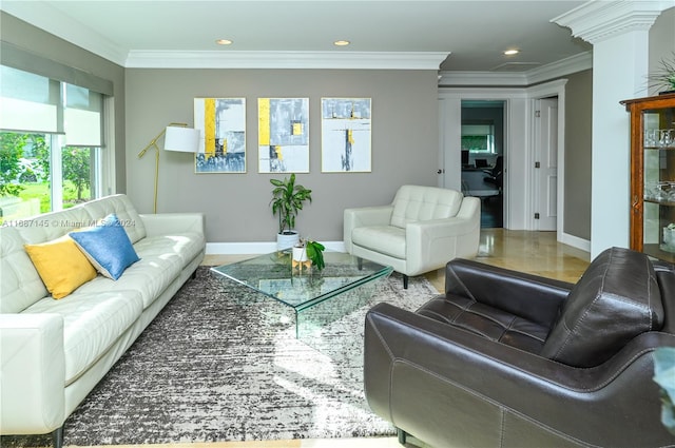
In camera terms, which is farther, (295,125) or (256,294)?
(295,125)

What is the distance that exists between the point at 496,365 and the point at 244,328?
81.9 inches

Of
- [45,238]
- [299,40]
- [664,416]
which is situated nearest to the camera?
[664,416]

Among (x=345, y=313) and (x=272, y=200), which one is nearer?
(x=345, y=313)

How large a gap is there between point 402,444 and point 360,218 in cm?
311

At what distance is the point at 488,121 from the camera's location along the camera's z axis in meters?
12.2

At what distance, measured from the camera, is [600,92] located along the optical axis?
163 inches

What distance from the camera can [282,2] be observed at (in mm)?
3672

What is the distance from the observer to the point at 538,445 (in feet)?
4.27

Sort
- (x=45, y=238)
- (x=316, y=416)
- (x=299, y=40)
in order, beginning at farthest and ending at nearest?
(x=299, y=40), (x=45, y=238), (x=316, y=416)

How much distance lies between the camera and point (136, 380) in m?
2.38

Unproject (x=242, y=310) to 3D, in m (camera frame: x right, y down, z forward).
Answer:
(-0.71, 0.65, 3.50)

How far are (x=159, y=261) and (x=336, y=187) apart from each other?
9.28 feet

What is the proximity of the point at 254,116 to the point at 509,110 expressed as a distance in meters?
4.05

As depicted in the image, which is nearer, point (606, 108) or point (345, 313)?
point (345, 313)

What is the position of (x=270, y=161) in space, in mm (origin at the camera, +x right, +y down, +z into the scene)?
(-799, -742, 5574)

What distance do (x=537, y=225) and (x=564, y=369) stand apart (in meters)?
6.55

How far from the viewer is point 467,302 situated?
7.80ft

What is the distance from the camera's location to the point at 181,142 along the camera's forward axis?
4.93m

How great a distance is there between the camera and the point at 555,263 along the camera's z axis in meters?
5.14

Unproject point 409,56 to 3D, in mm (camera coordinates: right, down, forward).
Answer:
(843, -1957, 5453)

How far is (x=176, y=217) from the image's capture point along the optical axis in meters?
4.45

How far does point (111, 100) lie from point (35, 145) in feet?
5.01
